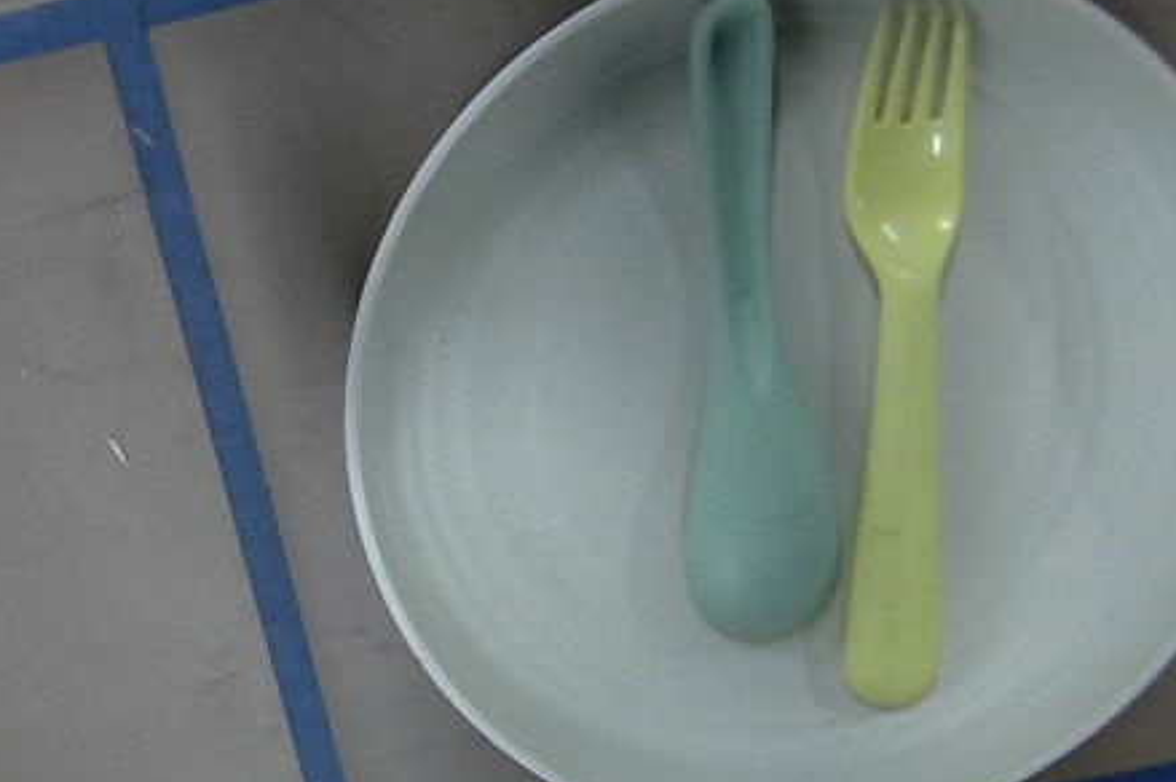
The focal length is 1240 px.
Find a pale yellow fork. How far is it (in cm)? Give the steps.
Location: (909, 113)
Opposite edges: (880, 705), (913, 4)
Size in the image = √((913 − 880)² + (705 − 4)²) = 702 px
Actual size ≈ 15.7 cm
Distance from the camera = focal length × actual size ÷ size in the image = 1240 × 15.7 ÷ 702 = 27.7 cm
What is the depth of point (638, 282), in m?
0.286
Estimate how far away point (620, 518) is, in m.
0.303
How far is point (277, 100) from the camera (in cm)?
27.5
